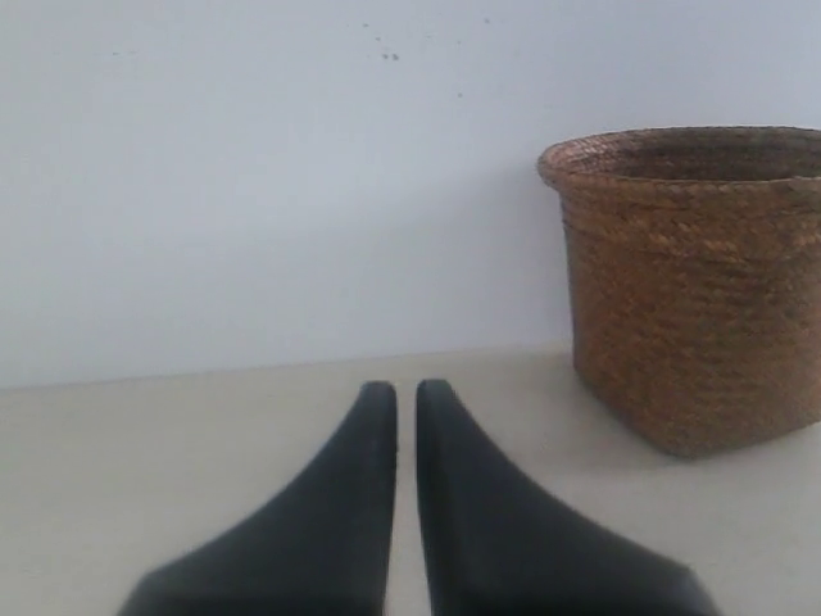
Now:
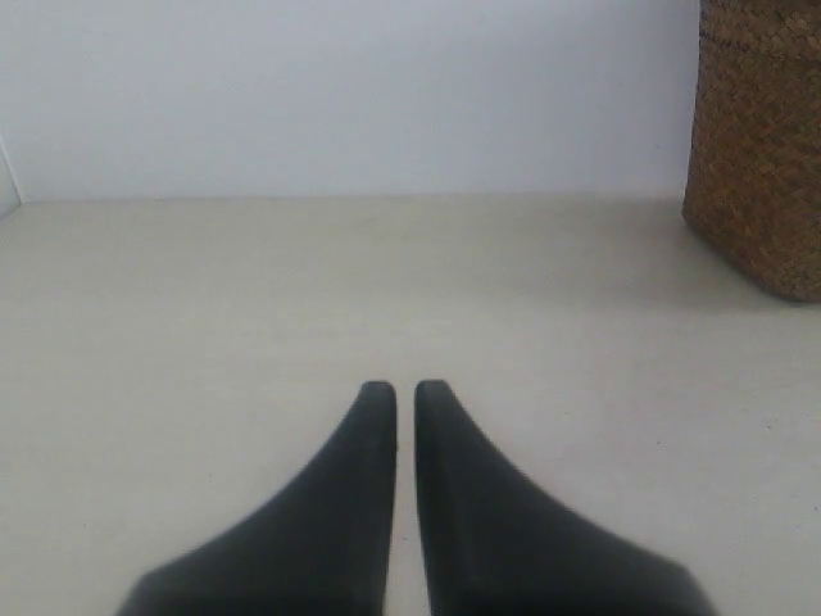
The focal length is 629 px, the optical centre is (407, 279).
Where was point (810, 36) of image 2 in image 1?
[649, 233]
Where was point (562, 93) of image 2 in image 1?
[452, 265]
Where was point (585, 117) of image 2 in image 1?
[476, 284]
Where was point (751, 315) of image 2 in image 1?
[644, 476]
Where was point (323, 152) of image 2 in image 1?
[229, 332]
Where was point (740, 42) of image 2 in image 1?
[595, 234]
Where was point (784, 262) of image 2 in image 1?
[665, 422]
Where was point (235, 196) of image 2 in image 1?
[137, 383]
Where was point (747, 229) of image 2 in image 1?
[628, 391]
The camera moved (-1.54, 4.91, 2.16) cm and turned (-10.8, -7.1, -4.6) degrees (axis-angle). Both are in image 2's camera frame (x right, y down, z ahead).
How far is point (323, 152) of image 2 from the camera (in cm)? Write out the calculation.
In image 1: (229, 332)
Lens distortion: small
Without the rotation = (229, 332) rotated by (10.8, 7.1, 4.6) degrees = (312, 202)
Parallax in y = 202 - 152 = 50 px
Pixels from centre = 202 - 279 = -77 px
Depth = (focal length * move down - pixels from centre * move ahead) / parallax = (629 * 4.91 - (-77) * 2.16) / 50 = (3088.39 - (-166.32)) / 50 = 3254.71 / 50 = 65.1 cm
